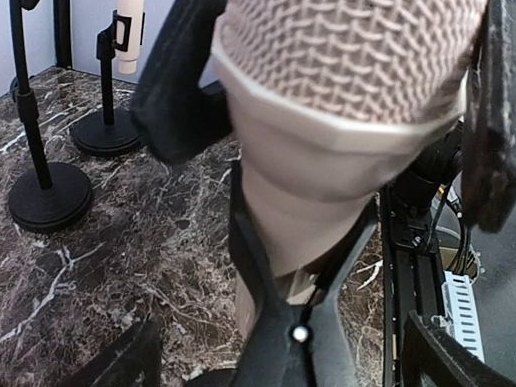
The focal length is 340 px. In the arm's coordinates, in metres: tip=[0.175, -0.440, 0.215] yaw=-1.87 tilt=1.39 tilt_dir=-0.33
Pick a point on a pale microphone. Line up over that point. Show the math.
Pale microphone: at (347, 27)
Spot straight below the gripper: (282, 340)
Gap right in the image ≈ -0.009 m, ignoring height (the point only appears right of the landing spot because of the viewpoint)
Gap up in the image ≈ -0.002 m
Image right, in the arm's axes = (cos(yaw), sin(yaw)) = (cos(-1.87), sin(-1.87)) = (-0.295, -0.956)
Image up, in the arm's axes = (-sin(yaw), cos(yaw)) = (0.956, -0.295)
Move = gap right × image right + gap up × image up = -0.009 × (-0.295, -0.956) + (-0.002) × (0.956, -0.295) = (0.001, 0.009) m
Target = tip + move = (0.175, -0.440) + (0.001, 0.009) = (0.176, -0.431) m
Distance to move = √(0.001² + 0.009²) = 0.009 m
Lined up before moving (within 0.02 m)? 0.009 < 0.02, so yes
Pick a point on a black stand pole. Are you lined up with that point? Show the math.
Black stand pole: at (52, 196)
Spot straight below the gripper: (282, 340)
Gap right in the image ≈ -0.232 m
Gap up in the image ≈ 0.208 m
Image right, in the arm's axes = (cos(yaw), sin(yaw)) = (cos(-1.87), sin(-1.87)) = (-0.295, -0.956)
Image up, in the arm's axes = (-sin(yaw), cos(yaw)) = (0.956, -0.295)
Move = gap right × image right + gap up × image up = -0.232 × (-0.295, -0.956) + 0.208 × (0.956, -0.295) = (0.267, 0.160) m
Target = tip + move = (0.175, -0.440) + (0.267, 0.160) = (0.442, -0.280) m
Distance to move = √(0.267² + 0.160²) = 0.311 m
Lined up (within 0.02 m)? 0.311 ≥ 0.02, so no
